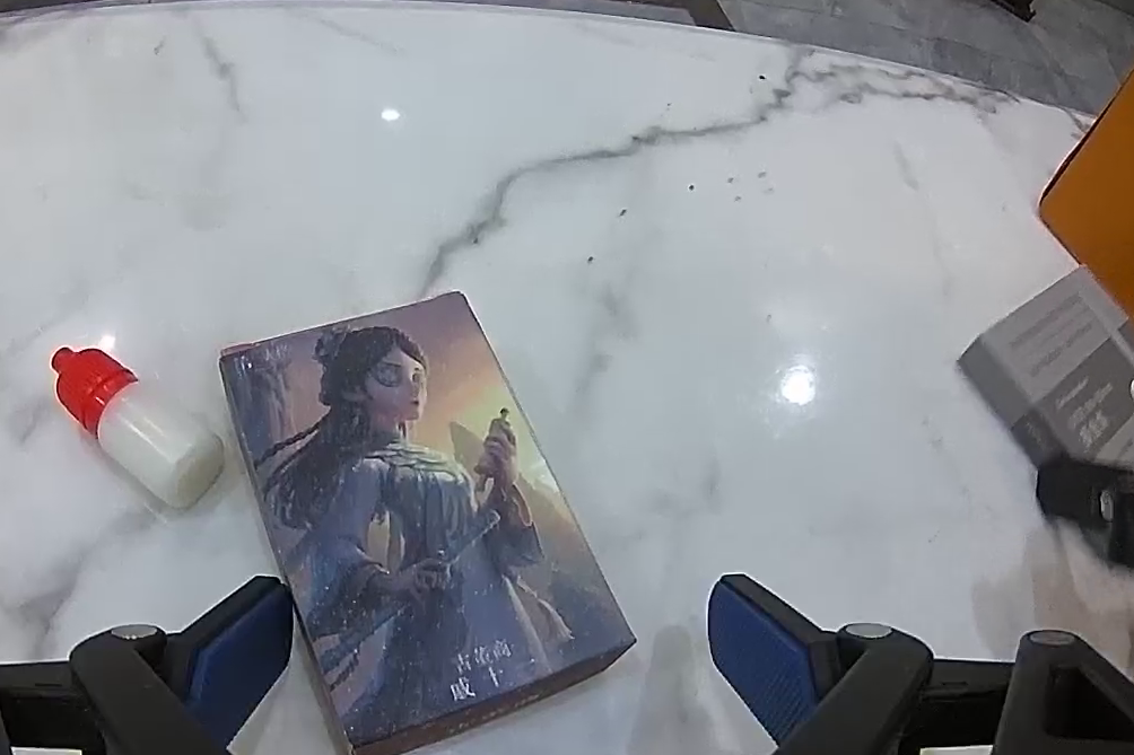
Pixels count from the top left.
| camera range to the illustrated card box at (453, 597) | 153 millimetres. |
| width across the illustrated card box at (453, 597) | 56 millimetres. |
